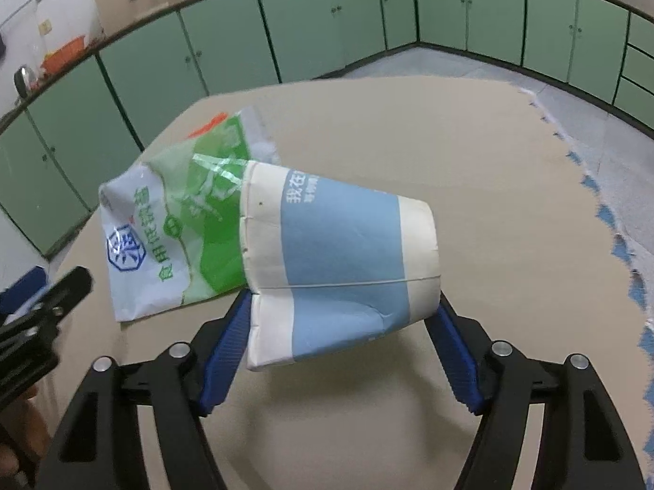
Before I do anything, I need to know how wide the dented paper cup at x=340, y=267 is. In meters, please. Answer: roughly 0.071 meters
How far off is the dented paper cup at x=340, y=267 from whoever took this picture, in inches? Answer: It's roughly 3.9 inches from the lens.
